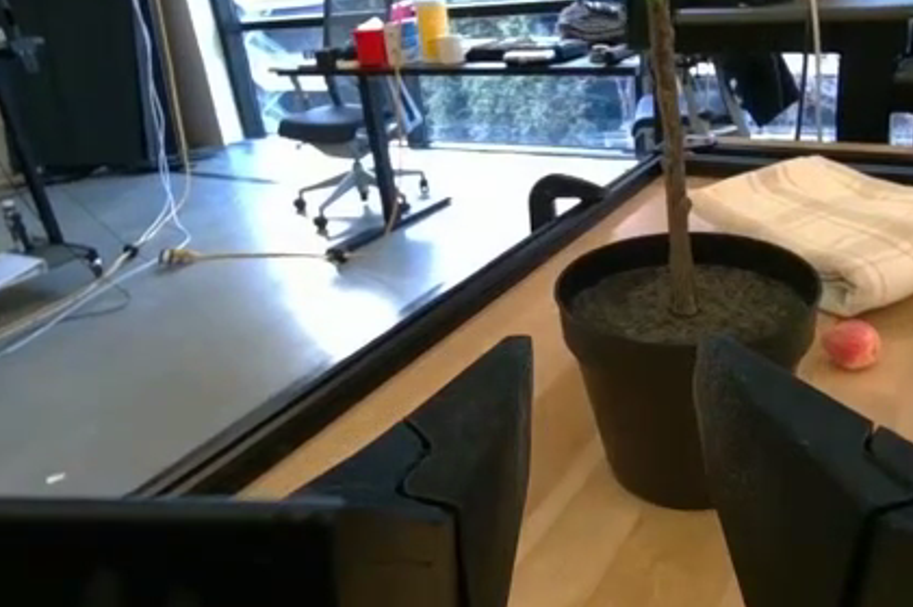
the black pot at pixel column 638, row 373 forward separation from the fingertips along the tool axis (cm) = 14.8
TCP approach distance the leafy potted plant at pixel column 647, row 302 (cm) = 20.8
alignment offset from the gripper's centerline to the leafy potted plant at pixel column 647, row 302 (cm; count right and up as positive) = [3.3, -8.3]
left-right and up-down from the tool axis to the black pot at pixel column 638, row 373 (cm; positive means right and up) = [2.2, -8.7]
